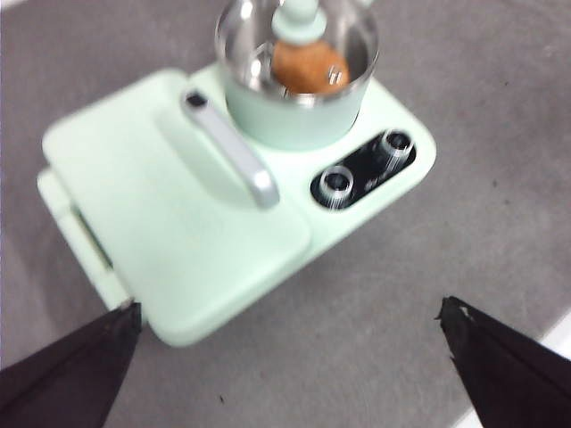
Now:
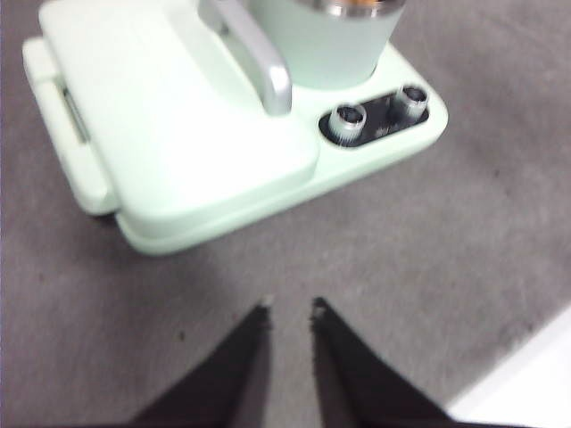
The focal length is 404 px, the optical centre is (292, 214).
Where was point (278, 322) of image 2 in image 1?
[301, 374]
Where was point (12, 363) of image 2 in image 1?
out of view
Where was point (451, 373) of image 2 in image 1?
[456, 396]
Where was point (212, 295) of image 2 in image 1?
[242, 359]
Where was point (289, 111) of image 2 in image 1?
[278, 199]
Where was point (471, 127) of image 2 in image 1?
[466, 136]
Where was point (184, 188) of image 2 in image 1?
[199, 296]
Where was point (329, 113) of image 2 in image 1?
[318, 178]
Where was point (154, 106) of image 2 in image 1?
[162, 220]
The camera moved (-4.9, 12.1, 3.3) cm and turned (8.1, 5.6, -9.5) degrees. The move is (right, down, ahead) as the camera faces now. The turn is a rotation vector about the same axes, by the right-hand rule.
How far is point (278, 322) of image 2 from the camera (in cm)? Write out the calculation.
Same point in image 1: (301, 374)
Lens distortion: small
Without the rotation = (301, 374) rotated by (-8.1, -5.6, 9.5) degrees = (227, 441)
Shift in y = 441 − 322 = 119 px
Pixels from centre = 441 − 214 = 227 px
Depth = (focal length × move down − pixels from centre × move ahead) ÷ shift = (404 × 12.1 − 227 × 3.3) ÷ 119 = (4888.4 − 749.1) ÷ 119 = 4139.3 ÷ 119 = 34.8 cm
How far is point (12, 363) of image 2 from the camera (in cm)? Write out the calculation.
Same point in image 1: out of view, so can't triangulate
Estimated depth ≈ 29.4 cm
